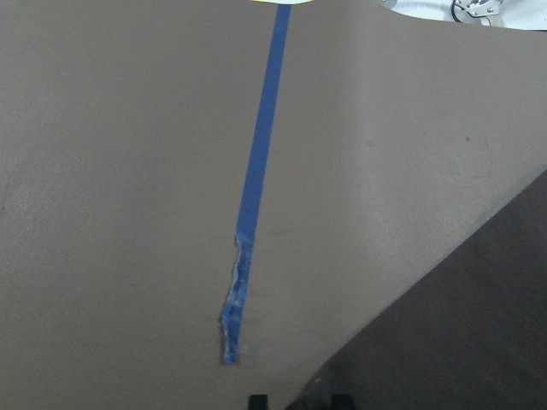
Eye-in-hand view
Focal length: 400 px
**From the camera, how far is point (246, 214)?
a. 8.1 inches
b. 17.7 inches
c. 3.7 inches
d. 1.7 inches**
a.

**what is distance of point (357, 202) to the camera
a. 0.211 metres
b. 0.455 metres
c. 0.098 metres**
a.

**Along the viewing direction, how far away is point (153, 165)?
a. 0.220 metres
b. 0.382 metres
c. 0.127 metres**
a.

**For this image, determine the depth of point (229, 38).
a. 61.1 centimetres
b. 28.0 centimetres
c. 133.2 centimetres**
b.

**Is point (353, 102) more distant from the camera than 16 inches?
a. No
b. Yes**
a.

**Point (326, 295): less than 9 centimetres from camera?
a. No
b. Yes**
a.

